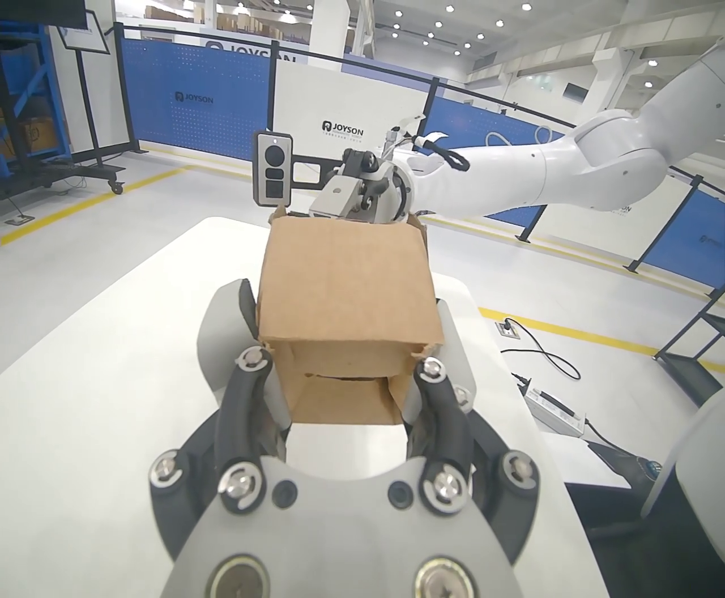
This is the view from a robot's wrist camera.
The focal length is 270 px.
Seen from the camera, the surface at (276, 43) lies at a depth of 2.2 m.
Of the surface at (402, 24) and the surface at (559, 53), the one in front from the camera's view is the surface at (559, 53).
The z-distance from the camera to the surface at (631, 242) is 2.9 m.
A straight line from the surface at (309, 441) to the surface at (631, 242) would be 4.3 m long.
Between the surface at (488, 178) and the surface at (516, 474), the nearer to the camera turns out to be the surface at (516, 474).
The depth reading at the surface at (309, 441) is 0.3 m.
